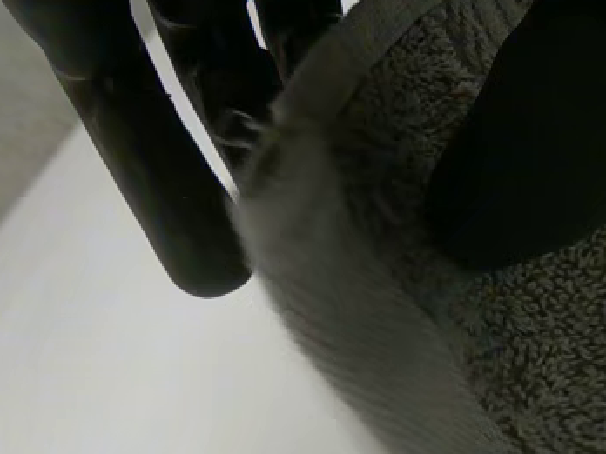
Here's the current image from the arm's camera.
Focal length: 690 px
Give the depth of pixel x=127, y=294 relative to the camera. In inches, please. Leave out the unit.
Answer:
18.6
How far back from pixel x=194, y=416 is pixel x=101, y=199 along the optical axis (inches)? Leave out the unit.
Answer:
8.5
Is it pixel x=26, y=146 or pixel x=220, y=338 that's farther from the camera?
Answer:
pixel x=26, y=146
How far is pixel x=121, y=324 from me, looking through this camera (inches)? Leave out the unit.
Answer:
18.0
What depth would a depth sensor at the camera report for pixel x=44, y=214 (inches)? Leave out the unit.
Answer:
24.6
